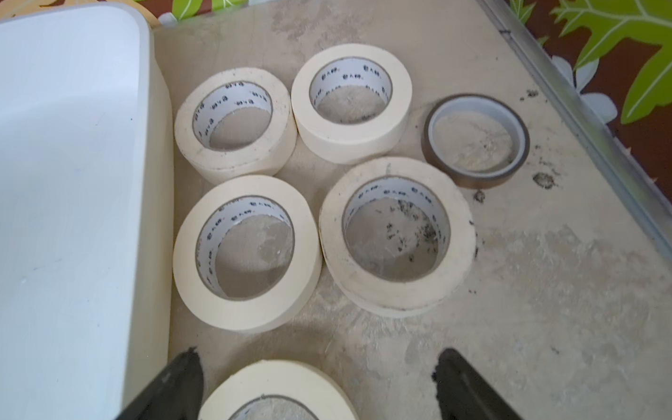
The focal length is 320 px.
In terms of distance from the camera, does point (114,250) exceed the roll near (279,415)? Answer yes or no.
Yes
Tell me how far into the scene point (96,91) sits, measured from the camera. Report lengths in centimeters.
Approximately 35.7 centimeters
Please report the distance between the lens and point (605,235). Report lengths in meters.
Approximately 0.277 meters
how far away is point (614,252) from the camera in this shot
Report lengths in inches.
Approximately 10.7 inches
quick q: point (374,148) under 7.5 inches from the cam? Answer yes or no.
No
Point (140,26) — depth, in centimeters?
Approximately 27.5 centimeters
